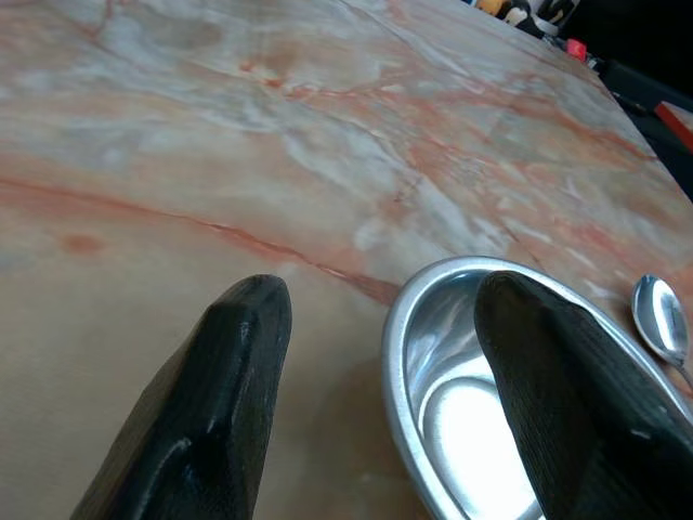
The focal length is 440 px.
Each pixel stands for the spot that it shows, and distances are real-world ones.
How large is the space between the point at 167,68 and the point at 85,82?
2.07 inches

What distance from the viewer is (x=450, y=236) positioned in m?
0.250

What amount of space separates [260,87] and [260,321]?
25.3 cm

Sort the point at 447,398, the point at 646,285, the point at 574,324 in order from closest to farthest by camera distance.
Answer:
1. the point at 574,324
2. the point at 447,398
3. the point at 646,285

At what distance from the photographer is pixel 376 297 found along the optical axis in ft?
0.639

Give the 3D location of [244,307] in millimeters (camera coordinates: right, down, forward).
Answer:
(-18, 8, 76)

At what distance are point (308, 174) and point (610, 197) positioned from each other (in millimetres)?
291

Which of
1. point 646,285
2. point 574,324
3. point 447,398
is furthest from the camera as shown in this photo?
point 646,285

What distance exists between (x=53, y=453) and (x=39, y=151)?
0.132 metres

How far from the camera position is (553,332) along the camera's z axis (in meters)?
0.072

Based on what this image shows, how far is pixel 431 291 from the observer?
0.494ft

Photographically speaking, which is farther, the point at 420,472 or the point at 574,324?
the point at 420,472

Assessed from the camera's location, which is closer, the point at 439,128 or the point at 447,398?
the point at 447,398

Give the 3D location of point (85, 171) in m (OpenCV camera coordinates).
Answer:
(-0.113, -0.038, 0.185)

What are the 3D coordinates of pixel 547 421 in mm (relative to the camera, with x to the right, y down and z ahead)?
(32, 26, 71)

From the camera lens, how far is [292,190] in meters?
0.227

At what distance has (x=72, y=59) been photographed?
23.9cm

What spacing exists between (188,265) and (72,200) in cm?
5.4

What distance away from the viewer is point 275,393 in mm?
95

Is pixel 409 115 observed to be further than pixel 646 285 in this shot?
Yes

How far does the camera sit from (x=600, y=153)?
1.513 ft

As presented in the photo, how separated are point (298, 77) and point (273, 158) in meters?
0.113

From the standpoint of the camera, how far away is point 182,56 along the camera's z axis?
282 millimetres
